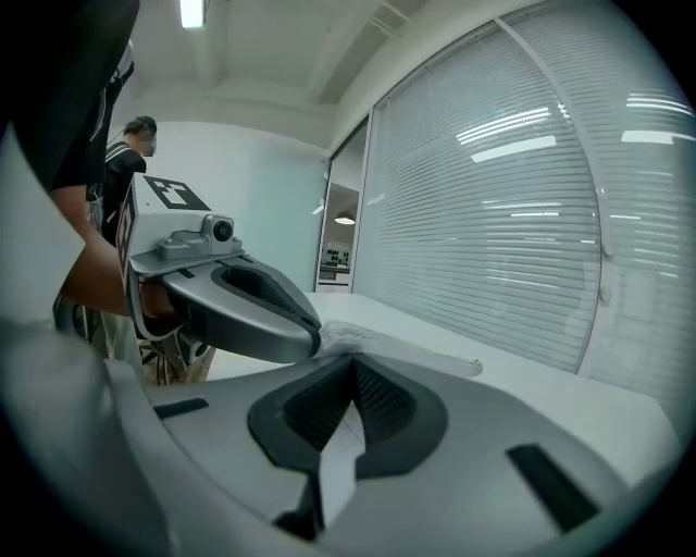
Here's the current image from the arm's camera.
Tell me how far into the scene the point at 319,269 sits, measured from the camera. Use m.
1.87m, roughly.
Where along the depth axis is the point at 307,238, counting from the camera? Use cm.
About 176cm.
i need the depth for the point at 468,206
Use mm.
The depth is 461mm.
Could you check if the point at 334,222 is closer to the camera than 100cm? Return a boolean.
false
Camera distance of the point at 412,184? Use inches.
I'd estimate 27in.
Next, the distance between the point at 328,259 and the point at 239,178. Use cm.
153cm
